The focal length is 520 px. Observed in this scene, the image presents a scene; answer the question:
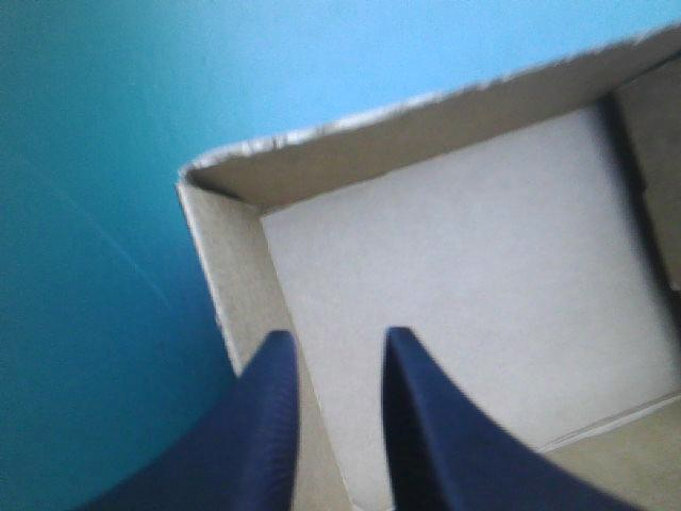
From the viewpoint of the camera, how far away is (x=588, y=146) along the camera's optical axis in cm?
31.9

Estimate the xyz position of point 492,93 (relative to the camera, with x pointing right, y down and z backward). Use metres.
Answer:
(0.062, -0.054, -0.211)

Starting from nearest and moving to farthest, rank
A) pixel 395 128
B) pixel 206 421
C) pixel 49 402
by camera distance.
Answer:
pixel 206 421 < pixel 395 128 < pixel 49 402

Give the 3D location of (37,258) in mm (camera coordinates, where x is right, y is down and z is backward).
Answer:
(-164, 16, -293)

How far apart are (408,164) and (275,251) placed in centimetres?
9.3

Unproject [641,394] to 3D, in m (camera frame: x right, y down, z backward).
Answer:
(0.176, 0.095, -0.307)

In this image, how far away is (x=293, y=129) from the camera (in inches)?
12.16

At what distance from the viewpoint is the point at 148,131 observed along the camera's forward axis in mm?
303

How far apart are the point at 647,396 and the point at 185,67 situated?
1.076 ft

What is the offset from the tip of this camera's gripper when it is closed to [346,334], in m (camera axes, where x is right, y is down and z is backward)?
(0.004, 0.029, -0.181)

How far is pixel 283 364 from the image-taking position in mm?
98

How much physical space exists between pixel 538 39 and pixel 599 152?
0.078 metres

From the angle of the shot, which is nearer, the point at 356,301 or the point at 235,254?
the point at 235,254

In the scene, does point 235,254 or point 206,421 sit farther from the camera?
point 235,254

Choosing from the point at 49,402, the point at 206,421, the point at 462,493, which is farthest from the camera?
the point at 49,402

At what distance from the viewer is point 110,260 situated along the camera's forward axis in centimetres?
29.5

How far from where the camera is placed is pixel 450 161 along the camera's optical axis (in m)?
0.314

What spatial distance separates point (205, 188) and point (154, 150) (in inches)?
4.48

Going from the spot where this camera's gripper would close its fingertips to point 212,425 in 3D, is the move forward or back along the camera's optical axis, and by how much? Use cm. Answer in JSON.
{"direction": "back", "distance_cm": 4.1}

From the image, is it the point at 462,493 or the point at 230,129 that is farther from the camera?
the point at 230,129

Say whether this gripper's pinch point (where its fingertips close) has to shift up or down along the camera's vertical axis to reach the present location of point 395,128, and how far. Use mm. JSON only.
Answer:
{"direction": "up", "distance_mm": 72}

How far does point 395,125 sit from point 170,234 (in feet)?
0.506

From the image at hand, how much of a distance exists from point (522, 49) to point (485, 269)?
5.34 inches

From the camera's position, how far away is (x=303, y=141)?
18.5cm

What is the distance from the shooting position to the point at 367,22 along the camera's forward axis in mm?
317

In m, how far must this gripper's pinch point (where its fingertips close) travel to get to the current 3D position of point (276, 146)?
0.089

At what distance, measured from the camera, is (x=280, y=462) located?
0.296 feet
